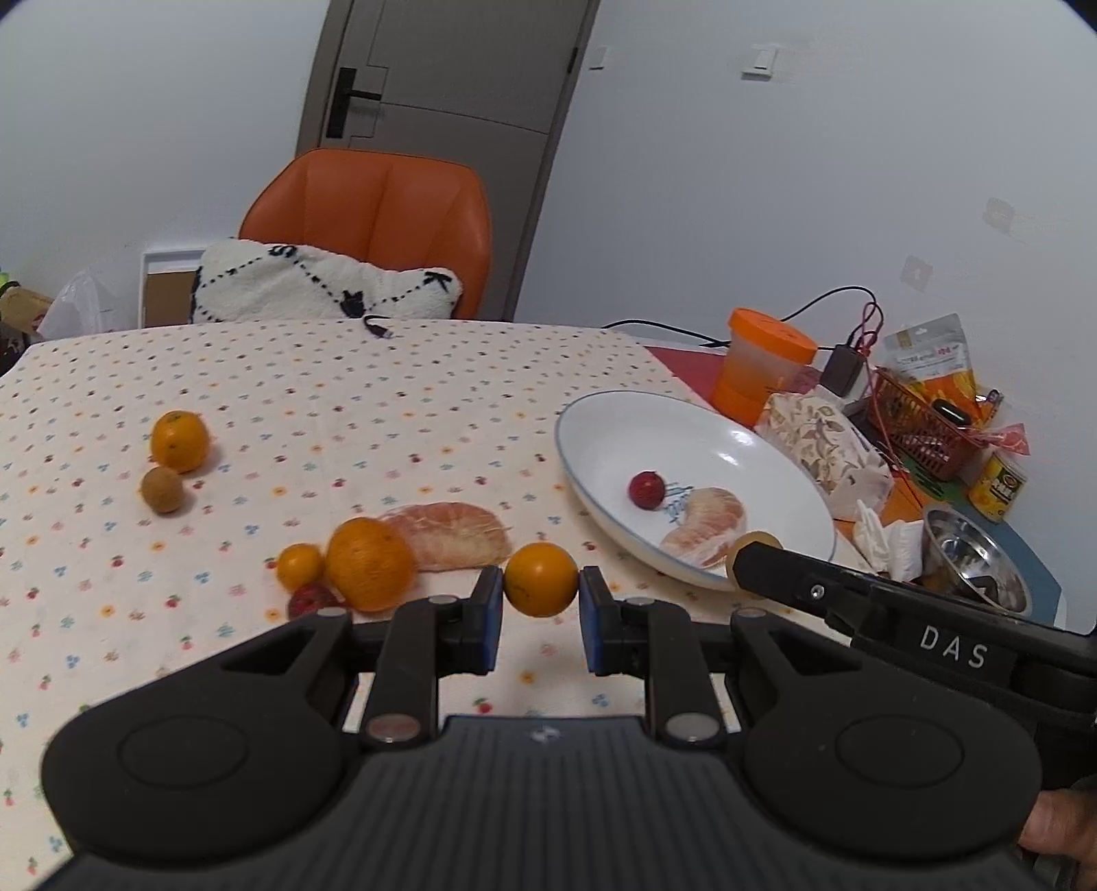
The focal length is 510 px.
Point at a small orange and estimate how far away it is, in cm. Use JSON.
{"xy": [542, 574], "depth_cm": 14.5}
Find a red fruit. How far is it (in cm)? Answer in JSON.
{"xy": [645, 486], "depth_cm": 31.0}
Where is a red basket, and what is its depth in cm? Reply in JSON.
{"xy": [938, 447], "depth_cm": 54.8}
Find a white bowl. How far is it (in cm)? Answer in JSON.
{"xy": [615, 434], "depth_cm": 36.1}
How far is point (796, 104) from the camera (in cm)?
76.1
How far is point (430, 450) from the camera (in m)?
0.320
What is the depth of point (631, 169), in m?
1.219
